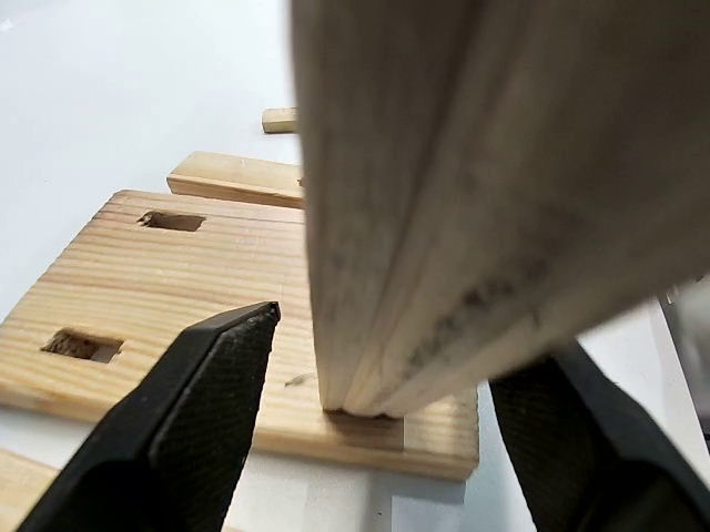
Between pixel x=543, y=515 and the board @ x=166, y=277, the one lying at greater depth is the board @ x=166, y=277.
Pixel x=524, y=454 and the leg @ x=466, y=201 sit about 0.055 m from each other.
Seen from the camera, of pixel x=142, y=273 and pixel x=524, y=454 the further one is pixel x=142, y=273.
